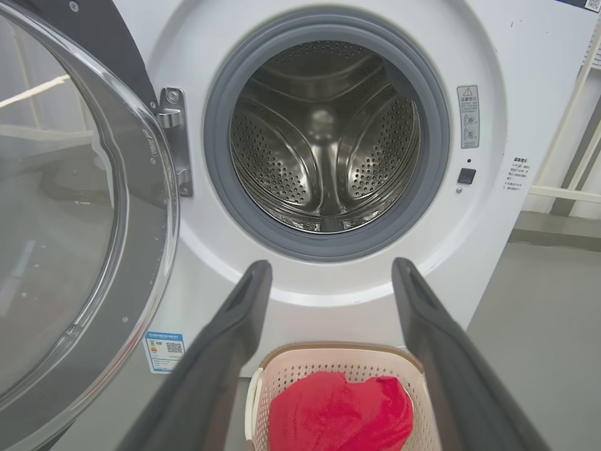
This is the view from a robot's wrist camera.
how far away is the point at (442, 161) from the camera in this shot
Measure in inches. about 16.4 in
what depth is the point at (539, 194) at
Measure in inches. about 50.9 in
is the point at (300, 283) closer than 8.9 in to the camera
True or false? false
